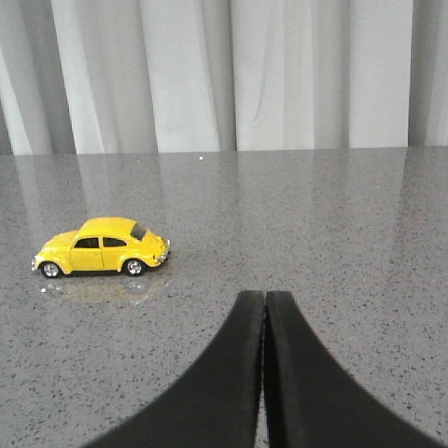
How wide is the yellow beetle, for grasping purposes in millimeters?
46 millimeters.
